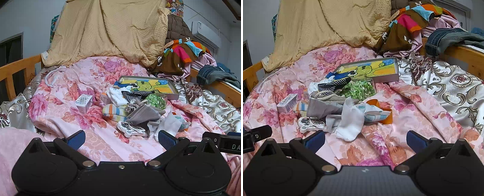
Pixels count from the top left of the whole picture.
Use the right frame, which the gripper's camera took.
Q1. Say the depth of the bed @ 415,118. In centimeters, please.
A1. roughly 30.2 cm

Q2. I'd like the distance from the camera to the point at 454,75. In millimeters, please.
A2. roughly 337 mm

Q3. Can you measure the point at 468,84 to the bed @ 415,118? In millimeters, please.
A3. roughly 204 mm

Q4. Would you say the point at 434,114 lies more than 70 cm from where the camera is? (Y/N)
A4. N

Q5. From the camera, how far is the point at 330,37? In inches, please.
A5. roughly 35.5 in

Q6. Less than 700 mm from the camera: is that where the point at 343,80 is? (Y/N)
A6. Y

